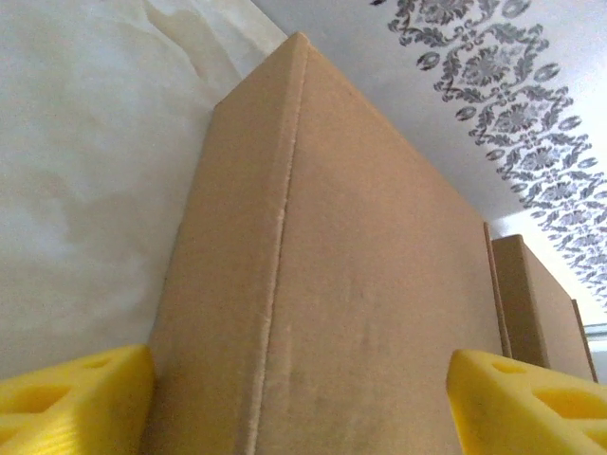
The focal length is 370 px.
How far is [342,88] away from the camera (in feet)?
0.433

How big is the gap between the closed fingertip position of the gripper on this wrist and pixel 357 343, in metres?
0.016

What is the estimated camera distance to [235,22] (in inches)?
7.15

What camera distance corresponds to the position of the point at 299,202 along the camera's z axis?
0.097 m

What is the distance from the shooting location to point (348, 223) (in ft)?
0.363

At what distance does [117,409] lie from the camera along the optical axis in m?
0.078

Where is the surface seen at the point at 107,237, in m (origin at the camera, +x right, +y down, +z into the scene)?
(-0.056, 0.002, 0.110)

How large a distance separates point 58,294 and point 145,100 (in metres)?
0.073

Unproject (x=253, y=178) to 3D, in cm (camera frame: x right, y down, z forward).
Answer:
(-1.2, -1.4, 10.2)

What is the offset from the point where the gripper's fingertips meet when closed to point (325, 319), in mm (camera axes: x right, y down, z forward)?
(6, -12, -2)

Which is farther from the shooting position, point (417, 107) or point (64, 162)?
point (417, 107)

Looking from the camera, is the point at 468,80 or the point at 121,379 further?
the point at 468,80

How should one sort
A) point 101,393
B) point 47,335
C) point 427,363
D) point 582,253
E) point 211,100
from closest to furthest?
point 101,393, point 47,335, point 427,363, point 211,100, point 582,253

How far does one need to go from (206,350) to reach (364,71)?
0.771 ft

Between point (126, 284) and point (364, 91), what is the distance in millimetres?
225

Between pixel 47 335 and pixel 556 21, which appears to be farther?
pixel 556 21

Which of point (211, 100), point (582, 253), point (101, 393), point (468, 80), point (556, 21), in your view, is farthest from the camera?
point (582, 253)

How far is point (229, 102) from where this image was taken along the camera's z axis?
0.143 metres

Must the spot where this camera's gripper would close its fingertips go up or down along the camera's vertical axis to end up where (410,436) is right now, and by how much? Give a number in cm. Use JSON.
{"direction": "down", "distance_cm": 2.4}

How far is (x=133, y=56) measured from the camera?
13.3 cm

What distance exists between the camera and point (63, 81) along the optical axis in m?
0.113

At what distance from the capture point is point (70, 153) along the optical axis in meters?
0.109

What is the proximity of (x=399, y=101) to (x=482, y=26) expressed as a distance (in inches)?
2.78

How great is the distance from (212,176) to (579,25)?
0.247 metres

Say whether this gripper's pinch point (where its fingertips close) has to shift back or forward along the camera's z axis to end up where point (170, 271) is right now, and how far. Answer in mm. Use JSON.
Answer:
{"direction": "forward", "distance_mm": 25}

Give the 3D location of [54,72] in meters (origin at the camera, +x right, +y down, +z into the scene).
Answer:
(-0.074, -0.048, 0.112)

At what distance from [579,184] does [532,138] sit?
0.294ft
